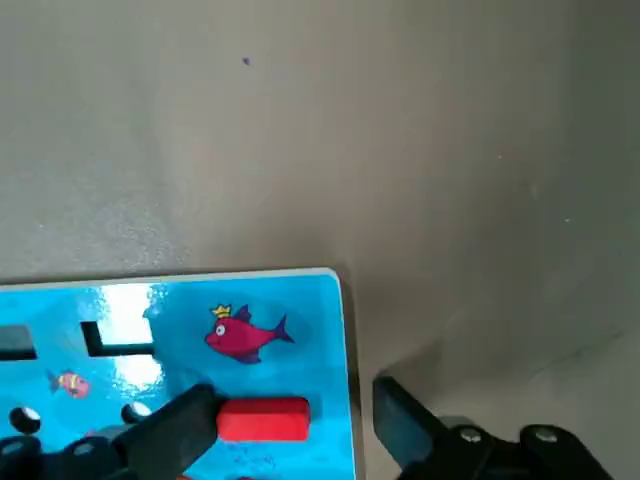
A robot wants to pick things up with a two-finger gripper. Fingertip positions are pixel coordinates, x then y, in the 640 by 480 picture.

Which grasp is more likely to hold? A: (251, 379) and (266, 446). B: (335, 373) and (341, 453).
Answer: A

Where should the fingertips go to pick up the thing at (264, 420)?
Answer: [[263, 373], [269, 453]]

